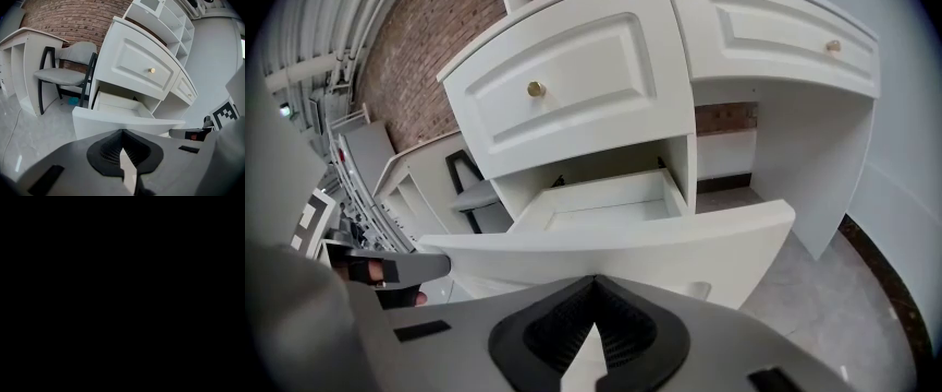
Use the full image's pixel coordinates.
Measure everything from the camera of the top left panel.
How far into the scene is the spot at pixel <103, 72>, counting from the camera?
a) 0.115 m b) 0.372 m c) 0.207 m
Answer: c) 0.207 m
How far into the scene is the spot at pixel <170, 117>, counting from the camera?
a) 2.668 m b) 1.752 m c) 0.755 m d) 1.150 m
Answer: c) 0.755 m
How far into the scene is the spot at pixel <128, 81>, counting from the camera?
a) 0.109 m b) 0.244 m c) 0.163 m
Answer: b) 0.244 m
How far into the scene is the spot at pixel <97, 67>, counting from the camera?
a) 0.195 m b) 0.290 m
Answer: a) 0.195 m
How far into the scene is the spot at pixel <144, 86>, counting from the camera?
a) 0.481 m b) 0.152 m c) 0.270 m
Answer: c) 0.270 m
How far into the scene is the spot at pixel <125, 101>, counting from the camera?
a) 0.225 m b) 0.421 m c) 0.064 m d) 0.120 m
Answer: b) 0.421 m
